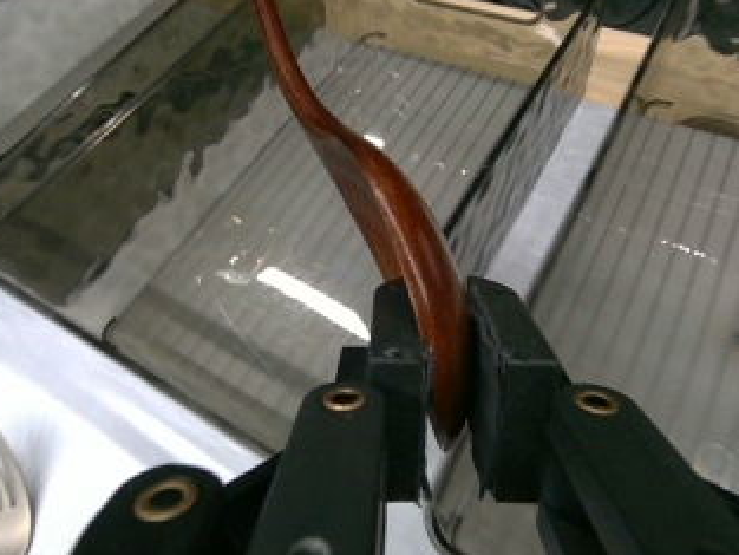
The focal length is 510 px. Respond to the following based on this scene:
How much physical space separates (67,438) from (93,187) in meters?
0.112

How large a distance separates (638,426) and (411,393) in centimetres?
3.1

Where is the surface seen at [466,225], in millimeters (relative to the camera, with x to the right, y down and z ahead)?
(33, -18, 173)

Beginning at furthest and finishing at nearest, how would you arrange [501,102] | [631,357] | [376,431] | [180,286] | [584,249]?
[501,102], [180,286], [584,249], [631,357], [376,431]

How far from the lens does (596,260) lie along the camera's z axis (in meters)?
0.230

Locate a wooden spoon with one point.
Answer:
(386, 213)

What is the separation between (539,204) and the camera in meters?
0.252

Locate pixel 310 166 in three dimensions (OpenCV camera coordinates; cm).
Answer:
(-3.3, -6.2, 29.0)

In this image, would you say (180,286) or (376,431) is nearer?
(376,431)

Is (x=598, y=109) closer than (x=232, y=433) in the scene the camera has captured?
No

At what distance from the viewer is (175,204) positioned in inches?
10.92

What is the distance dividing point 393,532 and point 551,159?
0.639ft

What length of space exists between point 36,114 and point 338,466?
383 mm

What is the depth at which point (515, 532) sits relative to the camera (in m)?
0.182

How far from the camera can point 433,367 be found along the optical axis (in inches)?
3.33

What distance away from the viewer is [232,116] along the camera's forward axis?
0.957ft

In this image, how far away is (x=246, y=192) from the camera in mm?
286

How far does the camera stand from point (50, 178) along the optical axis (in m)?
0.221
